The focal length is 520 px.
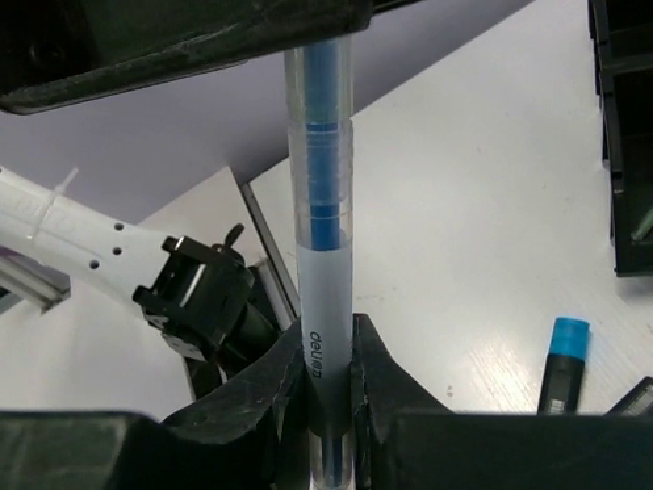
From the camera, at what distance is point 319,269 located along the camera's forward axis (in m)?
0.093

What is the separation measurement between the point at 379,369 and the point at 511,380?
34.1 cm

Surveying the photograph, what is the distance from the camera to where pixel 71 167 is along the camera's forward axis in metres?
0.648

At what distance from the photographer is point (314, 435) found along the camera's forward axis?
0.377ft

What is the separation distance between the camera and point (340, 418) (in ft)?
0.367

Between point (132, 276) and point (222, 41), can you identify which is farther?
point (132, 276)

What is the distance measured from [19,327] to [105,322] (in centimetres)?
16.4

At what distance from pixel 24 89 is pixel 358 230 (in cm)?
47.0

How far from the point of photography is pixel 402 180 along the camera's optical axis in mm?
574

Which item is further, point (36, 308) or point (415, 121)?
point (36, 308)

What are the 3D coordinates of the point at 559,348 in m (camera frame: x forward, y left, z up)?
(0.381, -0.178, -0.079)

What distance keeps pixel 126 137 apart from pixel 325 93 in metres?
0.630

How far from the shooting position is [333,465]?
120 millimetres

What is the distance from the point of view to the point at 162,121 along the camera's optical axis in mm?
649

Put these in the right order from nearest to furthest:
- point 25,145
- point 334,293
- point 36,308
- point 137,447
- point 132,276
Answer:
point 137,447, point 334,293, point 132,276, point 25,145, point 36,308

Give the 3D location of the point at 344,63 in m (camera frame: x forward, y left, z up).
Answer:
(0.074, -0.003, 0.026)

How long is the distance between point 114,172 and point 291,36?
66.7 cm

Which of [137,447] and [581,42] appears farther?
[581,42]

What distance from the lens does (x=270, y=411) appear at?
0.254 ft

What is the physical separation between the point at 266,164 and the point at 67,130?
24.7cm

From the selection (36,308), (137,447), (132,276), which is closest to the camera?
(137,447)

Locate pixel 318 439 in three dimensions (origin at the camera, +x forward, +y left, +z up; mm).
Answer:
(115, 2, -44)

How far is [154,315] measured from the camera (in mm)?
400
